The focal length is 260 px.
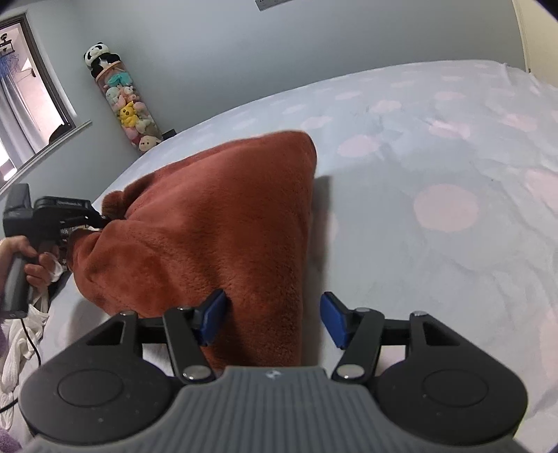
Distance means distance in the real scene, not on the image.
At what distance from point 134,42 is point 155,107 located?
639 mm

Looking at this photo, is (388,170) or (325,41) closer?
(388,170)

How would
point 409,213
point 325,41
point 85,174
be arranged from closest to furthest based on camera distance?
point 409,213
point 325,41
point 85,174

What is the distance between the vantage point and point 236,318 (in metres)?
0.124

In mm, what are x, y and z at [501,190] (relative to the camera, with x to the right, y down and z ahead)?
(190, -39, 160)

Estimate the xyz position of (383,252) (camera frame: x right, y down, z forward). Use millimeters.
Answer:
(75, 11, 179)

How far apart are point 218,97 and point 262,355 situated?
1.953m

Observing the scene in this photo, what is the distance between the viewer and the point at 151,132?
1900mm

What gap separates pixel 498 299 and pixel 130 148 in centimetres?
244.2

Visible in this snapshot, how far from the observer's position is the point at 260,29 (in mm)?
1297

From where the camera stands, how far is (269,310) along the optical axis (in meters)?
0.126

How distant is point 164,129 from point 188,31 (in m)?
0.884

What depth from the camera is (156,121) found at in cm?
193.6

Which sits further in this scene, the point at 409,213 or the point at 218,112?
the point at 218,112

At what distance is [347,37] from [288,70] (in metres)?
0.453

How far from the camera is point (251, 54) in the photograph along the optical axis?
143.3cm

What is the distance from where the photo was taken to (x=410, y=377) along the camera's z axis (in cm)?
5.2

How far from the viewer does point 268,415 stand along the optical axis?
0.147 ft

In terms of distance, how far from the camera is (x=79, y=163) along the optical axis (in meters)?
1.466

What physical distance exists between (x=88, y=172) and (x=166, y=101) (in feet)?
2.759

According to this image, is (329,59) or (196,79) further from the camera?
(196,79)

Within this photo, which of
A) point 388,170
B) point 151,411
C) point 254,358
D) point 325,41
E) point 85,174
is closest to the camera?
point 151,411

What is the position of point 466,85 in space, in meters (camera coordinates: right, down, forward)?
(0.342, -0.275, 0.325)
